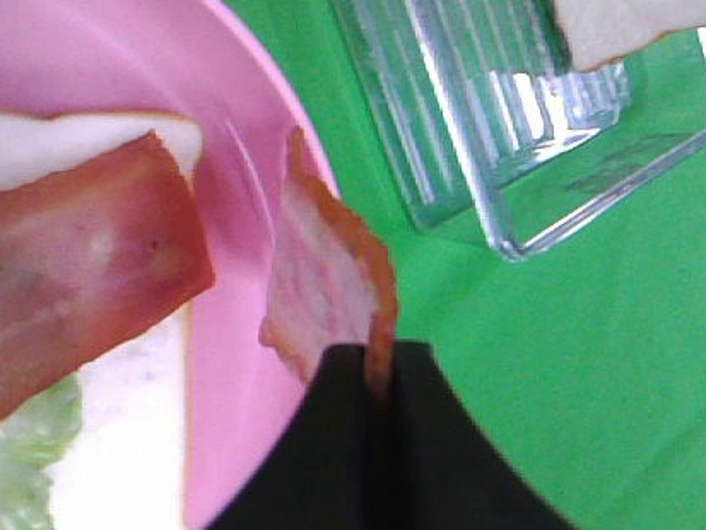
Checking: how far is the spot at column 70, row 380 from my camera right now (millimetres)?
194
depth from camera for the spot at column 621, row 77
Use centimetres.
34
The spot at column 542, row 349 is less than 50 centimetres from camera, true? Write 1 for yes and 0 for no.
1
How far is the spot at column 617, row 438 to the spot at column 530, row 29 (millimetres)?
165
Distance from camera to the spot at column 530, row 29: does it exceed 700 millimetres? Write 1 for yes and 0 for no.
0
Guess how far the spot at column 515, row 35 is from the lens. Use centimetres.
31
